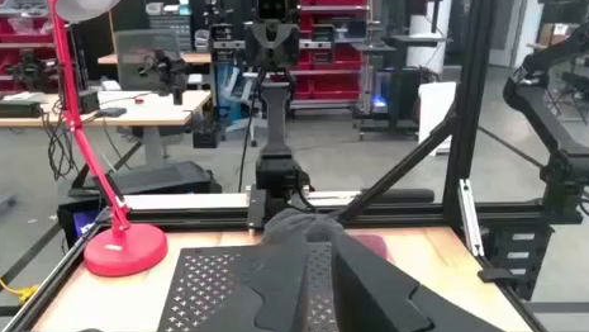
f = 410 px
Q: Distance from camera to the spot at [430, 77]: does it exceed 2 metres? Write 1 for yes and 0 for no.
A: 1
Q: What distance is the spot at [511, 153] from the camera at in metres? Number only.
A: 3.73
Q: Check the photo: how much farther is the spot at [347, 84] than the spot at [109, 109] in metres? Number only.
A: 2.20
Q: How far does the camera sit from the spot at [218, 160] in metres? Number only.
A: 3.32
